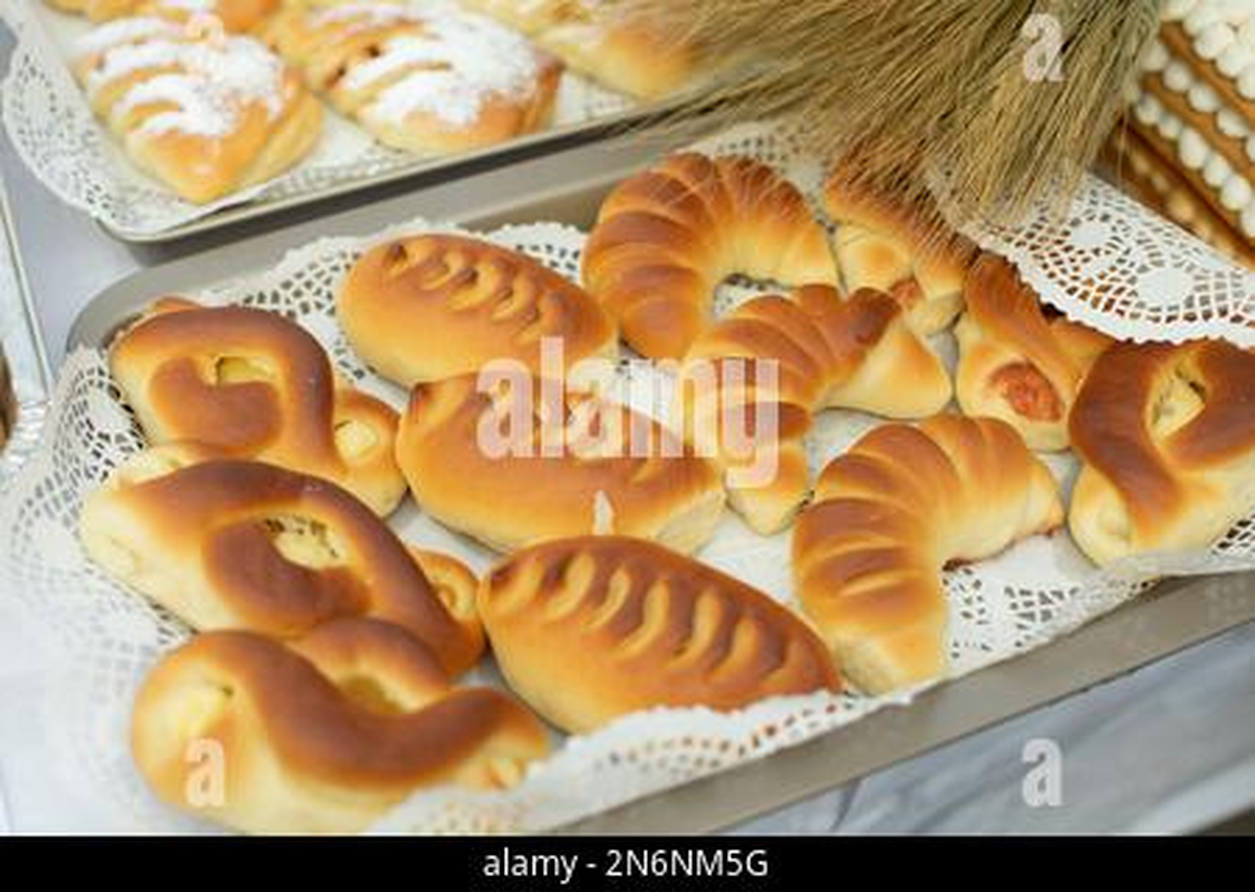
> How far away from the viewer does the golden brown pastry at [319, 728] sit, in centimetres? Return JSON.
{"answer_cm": 72.8}
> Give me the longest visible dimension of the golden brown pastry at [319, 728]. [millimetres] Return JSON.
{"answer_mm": 120}
